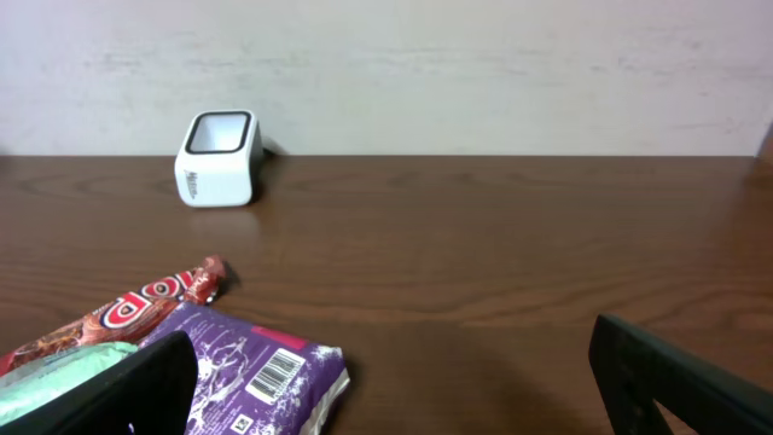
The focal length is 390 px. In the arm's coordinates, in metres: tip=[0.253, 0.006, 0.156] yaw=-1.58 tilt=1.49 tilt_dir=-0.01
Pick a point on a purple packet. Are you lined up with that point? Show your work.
Purple packet: at (272, 382)
Spot straight below the gripper: below the picture
Error right in the picture ≈ -0.060 m
Error up in the picture ≈ 0.069 m
Picture right, in the arm's axes = (cos(yaw), sin(yaw)) = (cos(-1.58), sin(-1.58)) = (-0.009, -1.000)
Picture up, in the arm's axes = (-sin(yaw), cos(yaw)) = (1.000, -0.009)
Move = error right × picture right + error up × picture up = -0.060 × (-0.009, -1.000) + 0.069 × (1.000, -0.009) = (0.070, 0.059) m
Target = tip + move = (0.253, 0.006) + (0.070, 0.059) = (0.323, 0.065) m
Distance to move = √(0.070² + 0.059²) = 0.092 m
Lined up (within 0.02 m)? 0.092 ≥ 0.02, so no
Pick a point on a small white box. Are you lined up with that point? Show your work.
Small white box: at (221, 149)
Spot straight below the gripper: below the picture
Error right in the picture ≈ -0.199 m
Error up in the picture ≈ 0.381 m
Picture right, in the arm's axes = (cos(yaw), sin(yaw)) = (cos(-1.58), sin(-1.58)) = (-0.009, -1.000)
Picture up, in the arm's axes = (-sin(yaw), cos(yaw)) = (1.000, -0.009)
Move = error right × picture right + error up × picture up = -0.199 × (-0.009, -1.000) + 0.381 × (1.000, -0.009) = (0.383, 0.196) m
Target = tip + move = (0.253, 0.006) + (0.383, 0.196) = (0.636, 0.202) m
Distance to move = √(0.383² + 0.196²) = 0.430 m
Lined up (within 0.02 m)? 0.430 ≥ 0.02, so no
